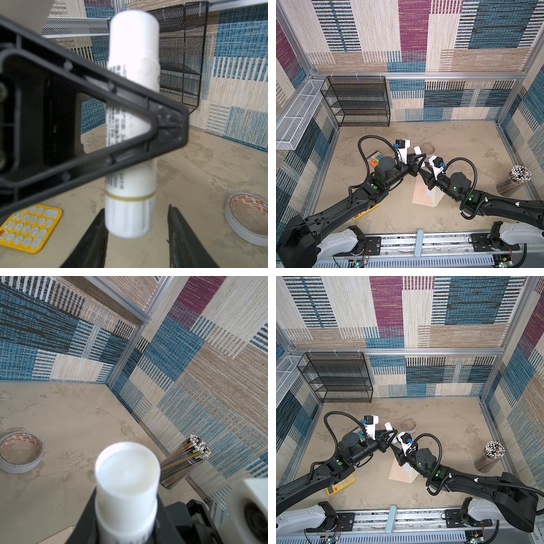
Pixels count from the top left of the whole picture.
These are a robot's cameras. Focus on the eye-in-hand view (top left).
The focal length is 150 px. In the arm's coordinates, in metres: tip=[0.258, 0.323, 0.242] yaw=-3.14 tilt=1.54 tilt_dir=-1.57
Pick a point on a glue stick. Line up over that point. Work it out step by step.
Glue stick: at (129, 125)
Spot straight below the gripper: (137, 218)
Error right in the image ≈ 0.001 m
Error up in the image ≈ -0.004 m
Image right, in the arm's axes = (cos(yaw), sin(yaw)) = (cos(-3.14), sin(-3.14)) = (-1.000, -0.002)
Image up, in the arm's axes = (-sin(yaw), cos(yaw)) = (0.002, -1.000)
Move = error right * image right + error up * image up = 0.001 * (-1.000, -0.002) + (-0.004) * (0.002, -1.000) = (-0.001, 0.004) m
Target = tip + move = (0.258, 0.323) + (-0.001, 0.004) = (0.257, 0.327) m
Length of the move = sqrt((-0.001)^2 + 0.004^2) = 0.004 m
Lined up already (within 0.02 m)? 0.004 < 0.02, so yes
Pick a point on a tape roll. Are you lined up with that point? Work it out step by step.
Tape roll: at (253, 223)
Spot straight below the gripper: (137, 218)
Error right in the image ≈ 0.217 m
Error up in the image ≈ 0.124 m, after correcting for the viewing angle (in raw pixels, the point is below the landing spot)
Image right, in the arm's axes = (cos(yaw), sin(yaw)) = (cos(-3.14), sin(-3.14)) = (-1.000, -0.002)
Image up, in the arm's axes = (-sin(yaw), cos(yaw)) = (0.002, -1.000)
Move = error right * image right + error up * image up = 0.217 * (-1.000, -0.002) + 0.124 * (0.002, -1.000) = (-0.217, -0.124) m
Target = tip + move = (0.258, 0.323) + (-0.217, -0.124) = (0.041, 0.199) m
Length of the move = sqrt((-0.217)^2 + (-0.124)^2) = 0.250 m
Lined up (within 0.02 m)? 0.250 >= 0.02, so no
